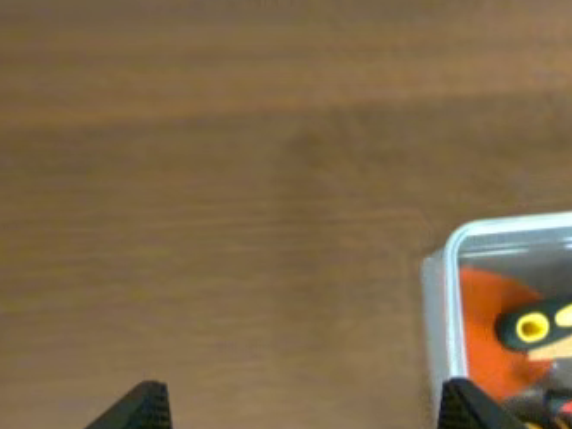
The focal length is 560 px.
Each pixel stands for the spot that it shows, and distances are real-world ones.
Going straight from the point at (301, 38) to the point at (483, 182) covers 17.2 cm.
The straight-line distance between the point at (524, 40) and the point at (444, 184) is 13.3 cm.
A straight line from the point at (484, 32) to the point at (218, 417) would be 34.3 cm long.
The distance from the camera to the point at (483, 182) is 40.5 cm.
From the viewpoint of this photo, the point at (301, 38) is 42.1 cm away.
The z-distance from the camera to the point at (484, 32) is 42.5 cm.
